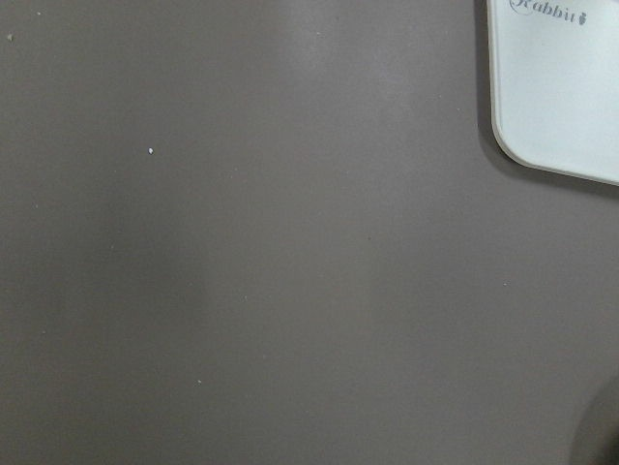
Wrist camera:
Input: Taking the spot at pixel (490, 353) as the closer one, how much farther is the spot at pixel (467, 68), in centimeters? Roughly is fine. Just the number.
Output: 6
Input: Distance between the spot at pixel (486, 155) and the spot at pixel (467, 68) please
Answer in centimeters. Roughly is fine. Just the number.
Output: 8
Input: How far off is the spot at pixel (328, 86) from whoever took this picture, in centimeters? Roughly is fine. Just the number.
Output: 33
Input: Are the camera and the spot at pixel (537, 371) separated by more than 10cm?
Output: Yes.
